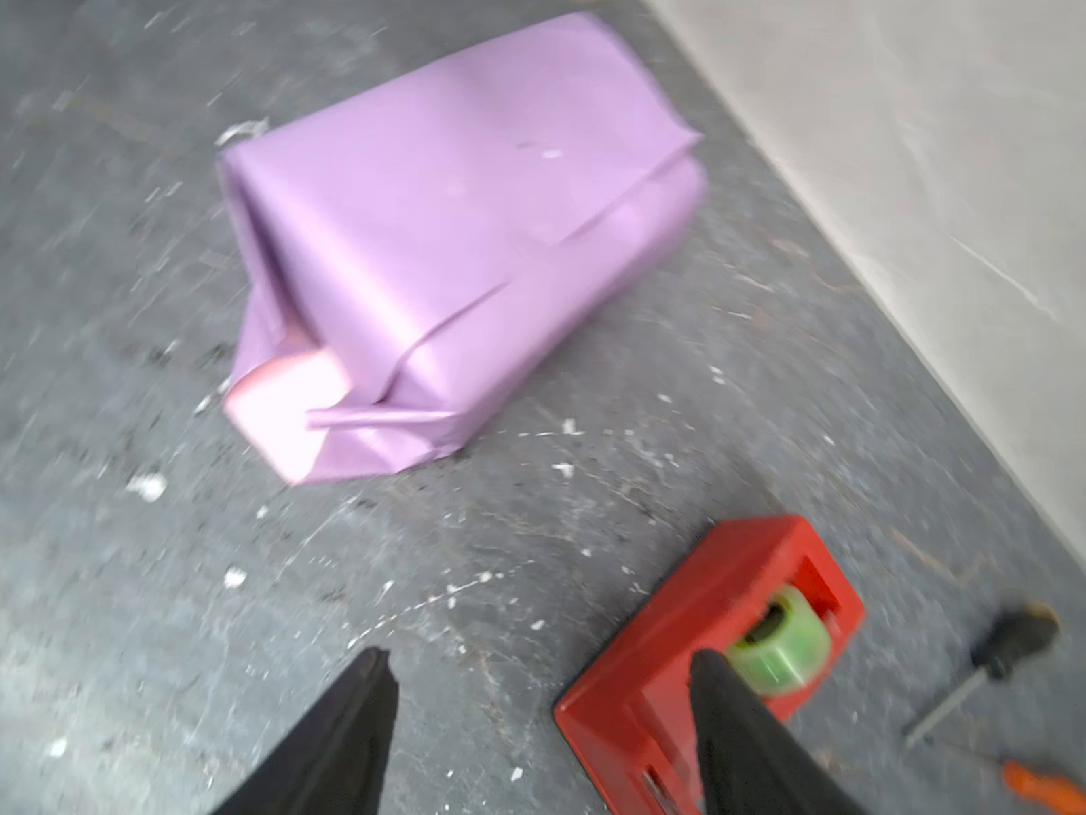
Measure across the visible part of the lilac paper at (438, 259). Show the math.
Actual size ≈ 25.5 cm
Endpoints: (240, 343), (688, 154)
Size in the image = √((688 − 240)² + (343 − 154)²) = 486 px
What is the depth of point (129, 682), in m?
0.18
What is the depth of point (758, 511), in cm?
31.5
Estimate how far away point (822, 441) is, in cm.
35.4
